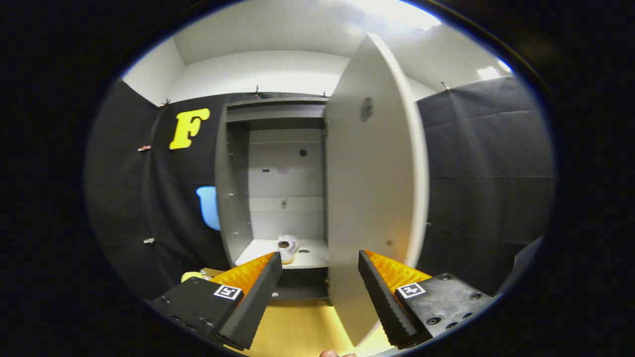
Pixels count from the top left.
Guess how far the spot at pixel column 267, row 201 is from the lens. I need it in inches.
About 29.3 in from the camera.
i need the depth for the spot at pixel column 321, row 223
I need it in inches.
It's roughly 31.0 in from the lens.
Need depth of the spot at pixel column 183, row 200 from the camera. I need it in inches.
It's 25.8 in away.
